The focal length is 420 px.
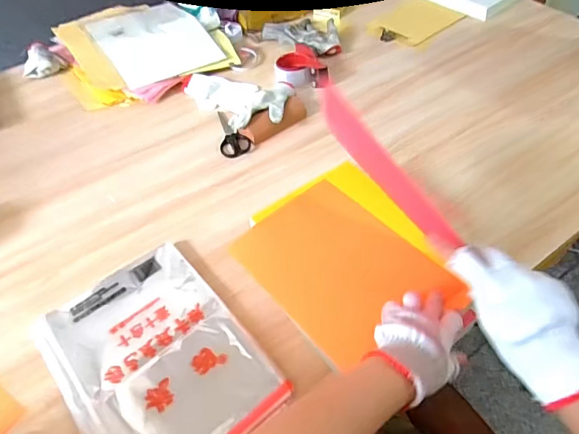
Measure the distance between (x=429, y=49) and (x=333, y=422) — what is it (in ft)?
3.573

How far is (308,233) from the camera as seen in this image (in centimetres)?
65.3

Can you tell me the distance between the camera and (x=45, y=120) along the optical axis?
39.58 inches

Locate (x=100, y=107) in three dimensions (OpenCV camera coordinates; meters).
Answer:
(-0.451, -0.262, 1.014)

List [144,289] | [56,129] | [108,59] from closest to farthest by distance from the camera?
[144,289] → [56,129] → [108,59]

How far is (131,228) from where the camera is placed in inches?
31.02

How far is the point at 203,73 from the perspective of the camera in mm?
1088

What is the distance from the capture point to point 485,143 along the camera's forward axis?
938 mm

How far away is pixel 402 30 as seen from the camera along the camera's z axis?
1221mm

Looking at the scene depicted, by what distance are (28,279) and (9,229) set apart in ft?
0.463

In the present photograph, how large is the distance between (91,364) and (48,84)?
0.808 meters

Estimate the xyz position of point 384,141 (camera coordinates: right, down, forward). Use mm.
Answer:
(205, -164, 918)

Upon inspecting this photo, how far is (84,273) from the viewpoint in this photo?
71.6cm

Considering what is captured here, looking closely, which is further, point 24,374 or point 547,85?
point 547,85

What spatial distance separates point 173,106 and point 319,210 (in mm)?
538

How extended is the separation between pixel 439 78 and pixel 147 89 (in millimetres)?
727

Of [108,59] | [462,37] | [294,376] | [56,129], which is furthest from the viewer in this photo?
[462,37]

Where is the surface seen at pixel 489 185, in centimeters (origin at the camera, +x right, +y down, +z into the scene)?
(40.2, -6.3, 85.5)

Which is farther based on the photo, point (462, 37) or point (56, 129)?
point (462, 37)

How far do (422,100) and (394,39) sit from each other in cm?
29.6

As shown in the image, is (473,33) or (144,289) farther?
(473,33)

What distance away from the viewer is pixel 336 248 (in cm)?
63.7

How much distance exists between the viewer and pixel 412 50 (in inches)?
46.25
